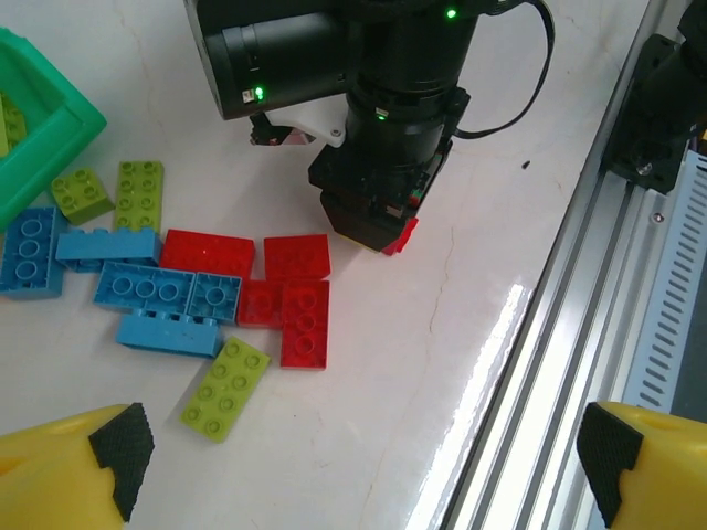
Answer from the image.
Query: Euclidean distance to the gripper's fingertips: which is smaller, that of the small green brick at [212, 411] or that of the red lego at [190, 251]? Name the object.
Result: small green brick
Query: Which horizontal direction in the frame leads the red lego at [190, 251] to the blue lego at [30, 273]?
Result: left
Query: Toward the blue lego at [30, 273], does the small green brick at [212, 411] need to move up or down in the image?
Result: up
